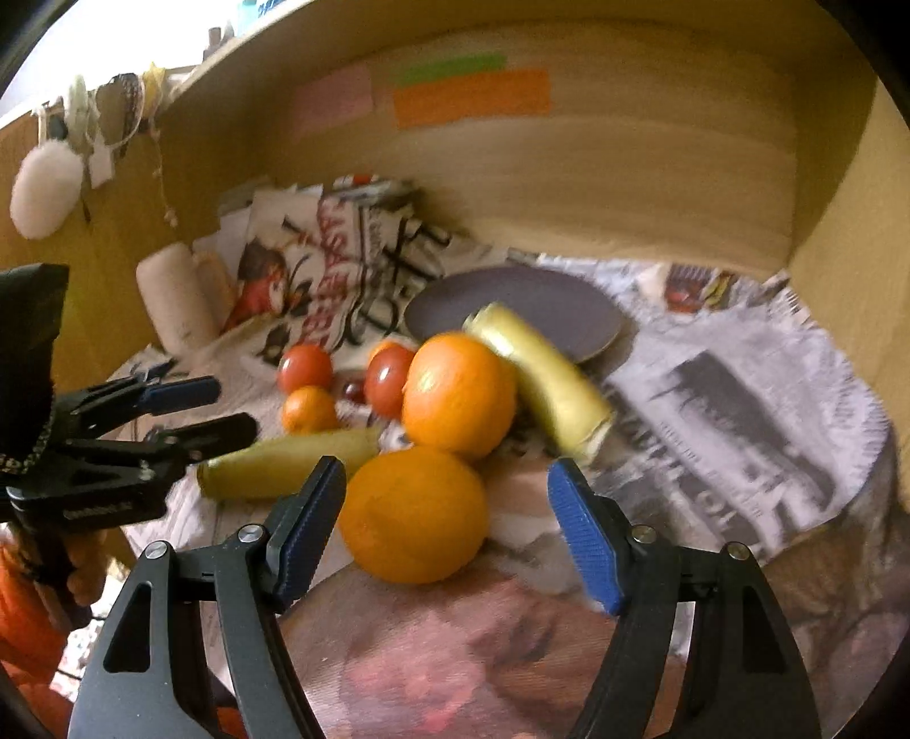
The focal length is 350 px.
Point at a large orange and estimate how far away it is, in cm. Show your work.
Pixel: (459, 388)
Edge pixels: (407, 378), (514, 411)
Apparent size = √((514 - 407)² + (411 - 378)²) = 112 px
Actual size ≈ 5.4 cm
Depth = focal length × actual size / apparent size = 350 × 5.4 / 112 = 16.9 cm
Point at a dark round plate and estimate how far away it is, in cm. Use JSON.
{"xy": [567, 308], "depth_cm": 31.1}
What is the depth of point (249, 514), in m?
0.17
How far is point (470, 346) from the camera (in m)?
0.17
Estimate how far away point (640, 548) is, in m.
0.07
